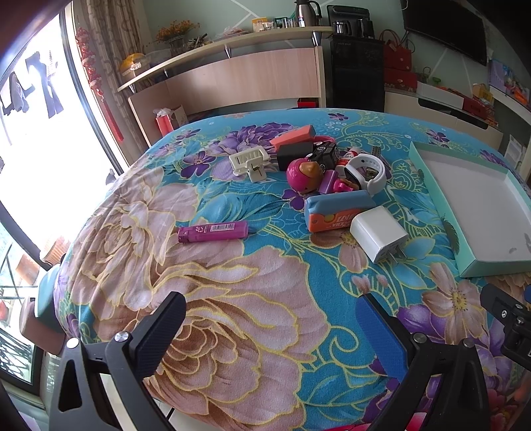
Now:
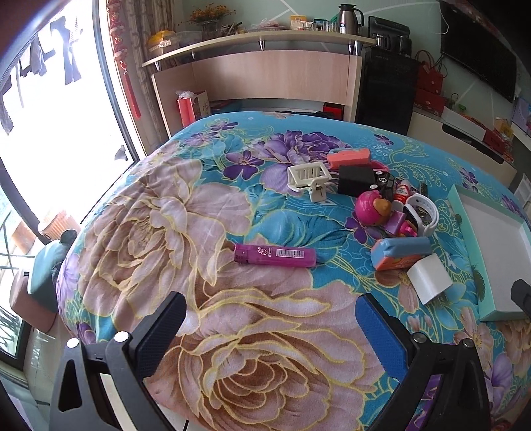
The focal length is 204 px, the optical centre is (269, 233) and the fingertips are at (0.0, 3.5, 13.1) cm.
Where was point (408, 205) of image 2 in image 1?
[348, 165]
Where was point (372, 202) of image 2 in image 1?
[298, 167]
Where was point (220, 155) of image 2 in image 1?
[179, 160]
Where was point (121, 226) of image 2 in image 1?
[99, 231]
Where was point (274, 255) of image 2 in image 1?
[208, 231]
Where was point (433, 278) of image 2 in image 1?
[377, 231]
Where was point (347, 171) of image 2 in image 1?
[287, 148]
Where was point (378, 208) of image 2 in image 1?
[305, 171]
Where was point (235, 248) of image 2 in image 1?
[179, 231]
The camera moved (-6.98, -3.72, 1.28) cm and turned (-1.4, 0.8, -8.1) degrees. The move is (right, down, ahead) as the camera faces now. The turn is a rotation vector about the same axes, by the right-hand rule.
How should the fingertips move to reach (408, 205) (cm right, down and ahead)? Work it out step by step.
In image 1: (348, 165)
Lens distortion: too large to triangulate
Depth: about 20.7 cm
Right of the camera: about 17.0 cm
Down from the camera: about -3.5 cm
Offset = (right, down, depth) - fingertips = (17.0, -3.5, 20.7) - (0.0, 3.5, 13.1) = (17.0, -7.0, 7.6) cm
Would closing now pinch that exact spot? no
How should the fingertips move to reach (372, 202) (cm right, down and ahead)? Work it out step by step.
In image 1: (298, 167)
Lens distortion: too large to triangulate
Depth: about 19.1 cm
Right of the camera: about 10.7 cm
Down from the camera: about -3.3 cm
Offset = (right, down, depth) - fingertips = (10.7, -3.3, 19.1) - (0.0, 3.5, 13.1) = (10.7, -6.8, 6.0) cm
Would closing now pinch that exact spot? no
